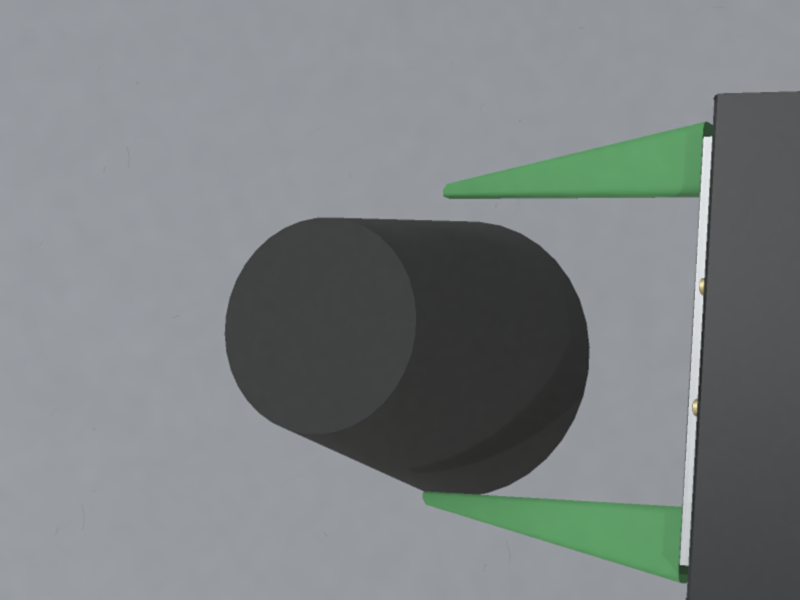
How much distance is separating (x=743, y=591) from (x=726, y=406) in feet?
0.166

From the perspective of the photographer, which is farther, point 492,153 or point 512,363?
point 492,153

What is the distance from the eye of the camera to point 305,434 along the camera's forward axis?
65.7 centimetres

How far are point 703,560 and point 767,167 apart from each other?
0.360ft

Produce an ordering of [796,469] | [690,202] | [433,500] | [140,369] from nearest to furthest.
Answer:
[796,469] → [433,500] → [140,369] → [690,202]

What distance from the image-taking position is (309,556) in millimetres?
1872

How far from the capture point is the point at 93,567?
184.8 centimetres

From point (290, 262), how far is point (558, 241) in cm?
139.0

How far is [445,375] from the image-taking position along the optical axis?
66.0cm

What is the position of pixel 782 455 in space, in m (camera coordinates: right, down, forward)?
(0.104, 0.042, 0.625)

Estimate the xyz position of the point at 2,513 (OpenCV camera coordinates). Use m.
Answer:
(-0.321, 0.172, 1.862)

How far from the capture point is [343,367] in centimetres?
65.3

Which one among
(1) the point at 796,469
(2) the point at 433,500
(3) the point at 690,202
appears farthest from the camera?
(3) the point at 690,202

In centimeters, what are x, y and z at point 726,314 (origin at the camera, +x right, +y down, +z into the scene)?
(9.0, 0.4, 63.8)

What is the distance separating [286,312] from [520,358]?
7.5 centimetres

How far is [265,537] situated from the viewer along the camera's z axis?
1876mm

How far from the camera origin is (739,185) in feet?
2.101

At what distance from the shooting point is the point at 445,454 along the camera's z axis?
2.265 ft

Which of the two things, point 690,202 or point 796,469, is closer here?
point 796,469

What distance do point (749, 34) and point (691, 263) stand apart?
26.5cm

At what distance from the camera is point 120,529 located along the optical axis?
1.866m

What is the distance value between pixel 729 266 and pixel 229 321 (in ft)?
0.478
